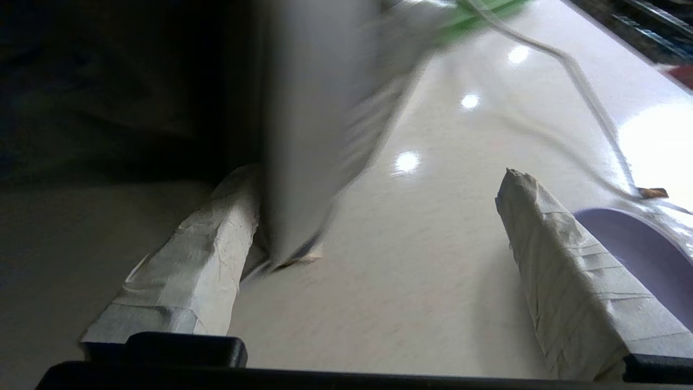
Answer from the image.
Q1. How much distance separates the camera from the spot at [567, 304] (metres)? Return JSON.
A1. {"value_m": 0.082}

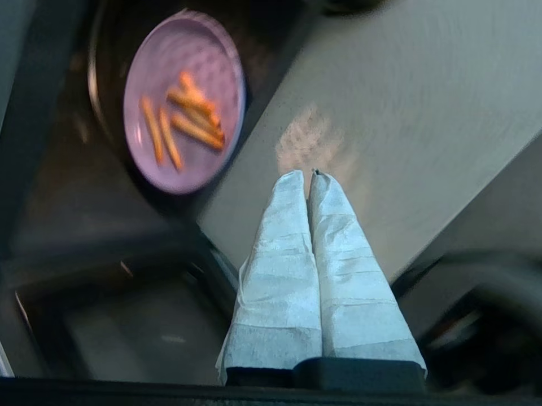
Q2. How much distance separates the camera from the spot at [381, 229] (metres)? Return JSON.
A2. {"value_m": 0.383}

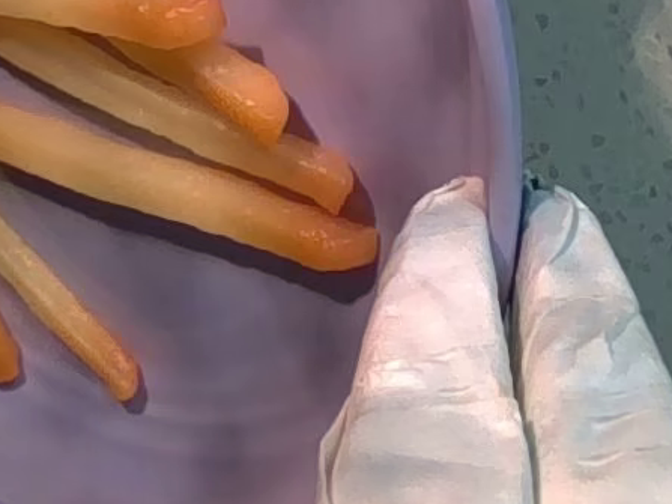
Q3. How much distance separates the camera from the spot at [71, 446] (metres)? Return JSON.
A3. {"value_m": 0.207}

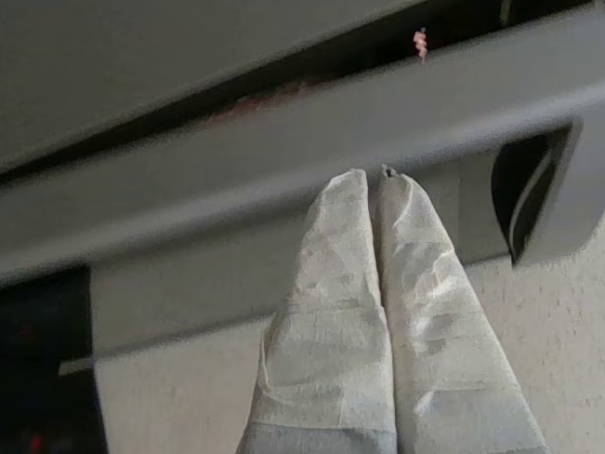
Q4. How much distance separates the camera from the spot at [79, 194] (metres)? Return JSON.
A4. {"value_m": 0.211}

